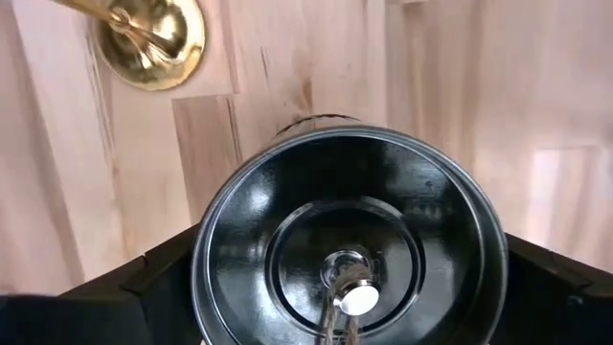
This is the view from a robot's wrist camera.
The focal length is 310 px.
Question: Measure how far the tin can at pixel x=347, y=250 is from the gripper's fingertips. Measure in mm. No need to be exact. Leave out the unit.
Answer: 28

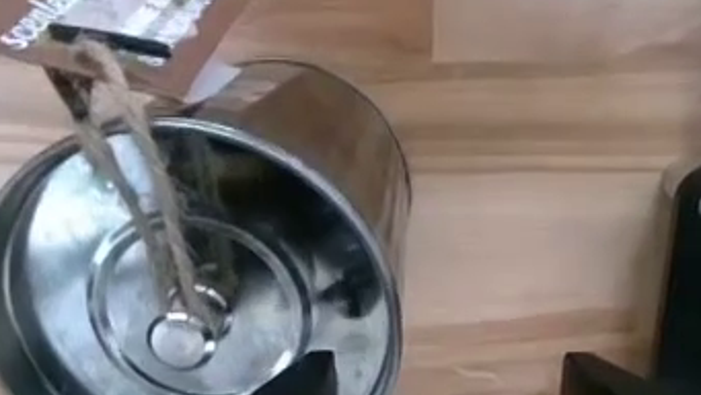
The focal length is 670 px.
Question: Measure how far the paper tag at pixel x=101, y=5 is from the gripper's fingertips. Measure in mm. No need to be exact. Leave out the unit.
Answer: 89

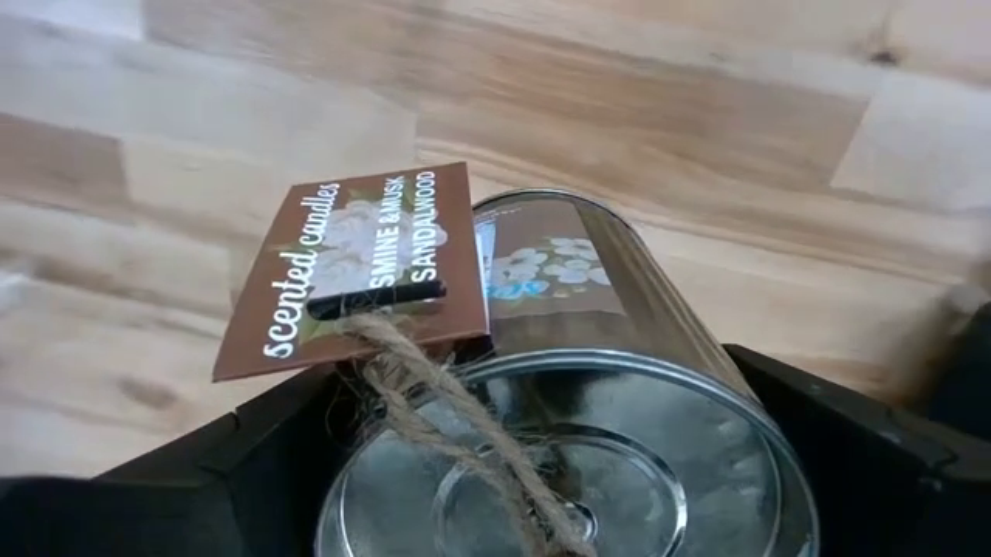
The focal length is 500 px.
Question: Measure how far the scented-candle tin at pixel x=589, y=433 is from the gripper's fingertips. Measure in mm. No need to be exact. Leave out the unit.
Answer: 35

